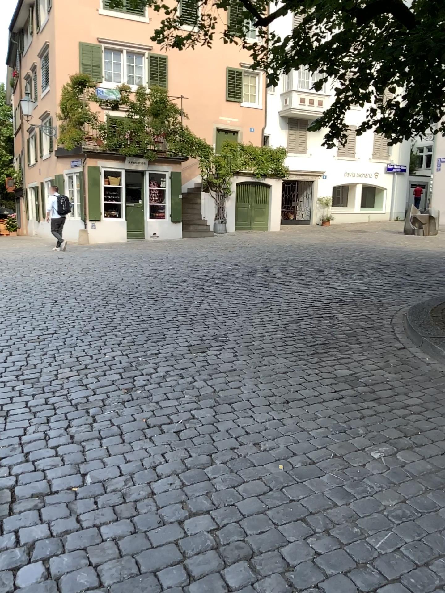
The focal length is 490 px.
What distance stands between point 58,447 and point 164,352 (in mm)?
1793

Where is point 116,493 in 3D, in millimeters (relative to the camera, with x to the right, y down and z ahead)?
(-537, 992, 2455)

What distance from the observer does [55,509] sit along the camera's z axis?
7.66ft

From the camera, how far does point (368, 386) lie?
3811mm

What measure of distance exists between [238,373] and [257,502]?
1.76m

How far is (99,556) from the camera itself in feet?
6.64

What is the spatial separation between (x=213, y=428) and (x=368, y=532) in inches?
47.6

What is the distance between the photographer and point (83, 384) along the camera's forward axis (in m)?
3.87

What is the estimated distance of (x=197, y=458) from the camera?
9.05 feet

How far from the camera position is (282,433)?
3.05 meters

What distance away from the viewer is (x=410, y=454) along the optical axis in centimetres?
279

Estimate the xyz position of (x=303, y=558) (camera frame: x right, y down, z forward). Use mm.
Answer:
(325, 1068, 1993)

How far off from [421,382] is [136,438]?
2.30m

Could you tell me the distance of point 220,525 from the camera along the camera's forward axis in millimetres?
2201

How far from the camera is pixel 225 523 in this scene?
2.21 meters

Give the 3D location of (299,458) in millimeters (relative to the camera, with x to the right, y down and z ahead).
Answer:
(422, 916, 2748)
